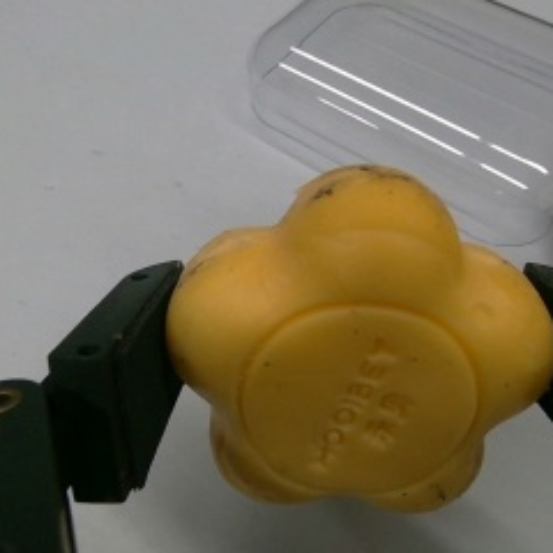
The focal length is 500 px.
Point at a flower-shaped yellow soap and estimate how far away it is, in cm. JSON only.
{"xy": [360, 339], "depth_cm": 6.8}
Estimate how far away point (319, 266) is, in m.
0.066
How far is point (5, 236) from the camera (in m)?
0.171
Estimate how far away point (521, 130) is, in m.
0.197
